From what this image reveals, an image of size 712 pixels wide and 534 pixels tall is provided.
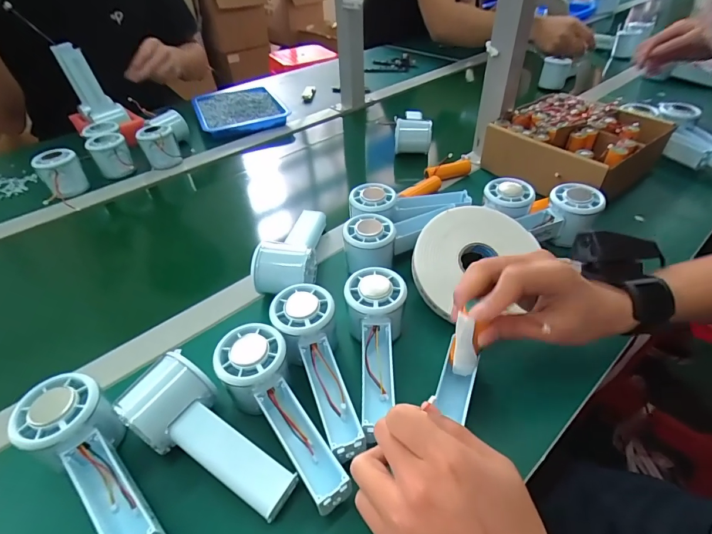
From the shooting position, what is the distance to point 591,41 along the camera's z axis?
37.96 inches

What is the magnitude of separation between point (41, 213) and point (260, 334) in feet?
1.48

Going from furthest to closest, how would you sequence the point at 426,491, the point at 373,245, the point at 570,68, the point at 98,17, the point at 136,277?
the point at 136,277, the point at 570,68, the point at 98,17, the point at 373,245, the point at 426,491

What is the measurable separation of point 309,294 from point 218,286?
1.19 metres

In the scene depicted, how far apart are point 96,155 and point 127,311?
601mm

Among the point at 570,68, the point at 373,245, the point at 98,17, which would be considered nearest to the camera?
the point at 373,245

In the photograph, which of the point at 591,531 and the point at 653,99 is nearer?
the point at 591,531

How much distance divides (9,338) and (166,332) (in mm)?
812

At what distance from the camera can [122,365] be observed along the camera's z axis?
1.219 ft

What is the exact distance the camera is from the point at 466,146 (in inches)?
50.50

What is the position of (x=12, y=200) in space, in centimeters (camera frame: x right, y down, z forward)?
(-54.3, -10.4, 60.4)

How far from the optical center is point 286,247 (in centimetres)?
40.8

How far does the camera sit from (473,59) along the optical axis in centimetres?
108.2

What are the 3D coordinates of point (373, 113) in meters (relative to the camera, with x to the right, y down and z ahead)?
(0.039, -0.349, 0.871)

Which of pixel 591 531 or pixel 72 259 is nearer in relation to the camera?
pixel 591 531

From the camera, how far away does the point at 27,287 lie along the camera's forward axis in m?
0.92

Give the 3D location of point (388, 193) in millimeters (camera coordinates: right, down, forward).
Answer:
(40, -90, 471)

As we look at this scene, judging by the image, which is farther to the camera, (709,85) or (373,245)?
(709,85)

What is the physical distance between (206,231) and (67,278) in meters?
0.44

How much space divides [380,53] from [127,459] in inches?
46.81

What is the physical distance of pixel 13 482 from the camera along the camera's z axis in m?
0.34

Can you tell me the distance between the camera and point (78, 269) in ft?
3.20

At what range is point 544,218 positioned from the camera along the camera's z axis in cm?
45.9
